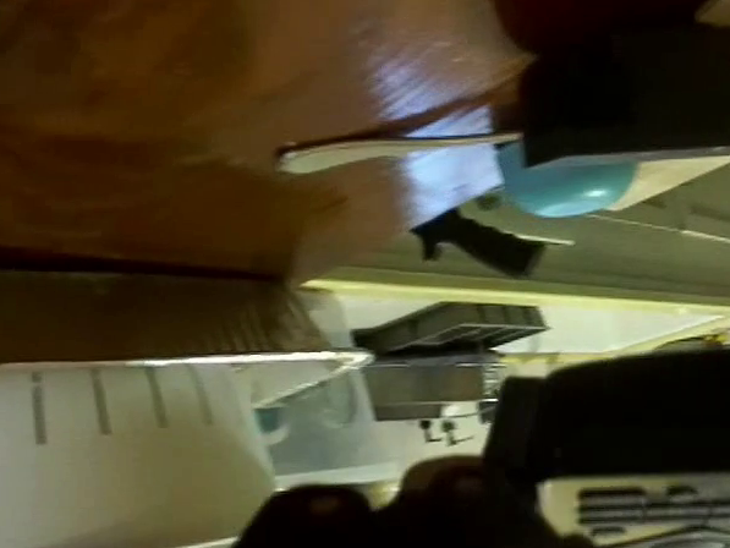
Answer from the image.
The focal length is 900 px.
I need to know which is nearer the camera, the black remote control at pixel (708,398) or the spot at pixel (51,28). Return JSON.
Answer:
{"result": "black remote control at pixel (708,398)"}
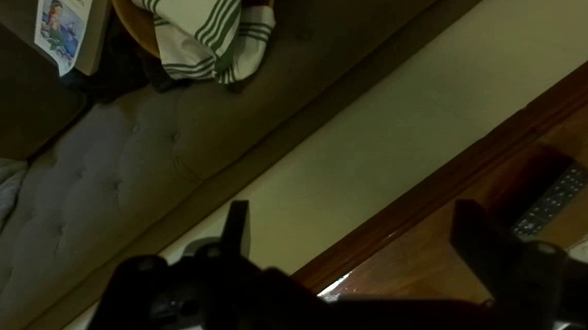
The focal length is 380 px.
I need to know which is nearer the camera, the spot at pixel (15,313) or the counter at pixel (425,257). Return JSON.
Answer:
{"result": "counter at pixel (425,257)"}
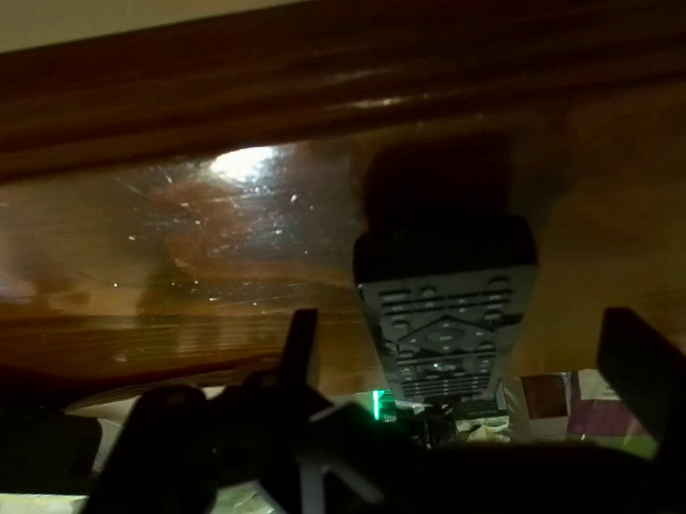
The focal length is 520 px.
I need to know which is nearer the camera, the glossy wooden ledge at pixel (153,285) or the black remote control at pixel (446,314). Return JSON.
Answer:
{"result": "black remote control"}
